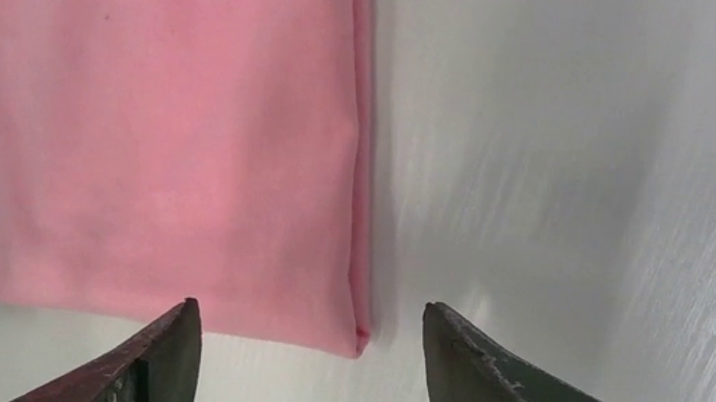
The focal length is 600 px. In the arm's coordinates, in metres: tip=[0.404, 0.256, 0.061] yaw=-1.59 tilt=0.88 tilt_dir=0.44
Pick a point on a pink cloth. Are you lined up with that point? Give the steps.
Pink cloth: pixel (133, 29)
Going straight down, the gripper lands at: (371, 288)
Error right in the picture: about -0.090 m
Error up in the picture: about 0.084 m
Picture right, in the arm's axes = (cos(yaw), sin(yaw)) = (cos(-1.59), sin(-1.59)) = (-0.019, -1.000)
Picture up, in the arm's axes = (-sin(yaw), cos(yaw)) = (1.000, -0.019)
Move = error right * picture right + error up * picture up = -0.090 * (-0.019, -1.000) + 0.084 * (1.000, -0.019) = (0.086, 0.088) m
New position = tip + move = (0.404, 0.256) + (0.086, 0.088) = (0.490, 0.344) m
Distance to move = sqrt(0.086^2 + 0.088^2) = 0.123 m
Lined up (within 0.02 m)? 0.123 >= 0.02, so no
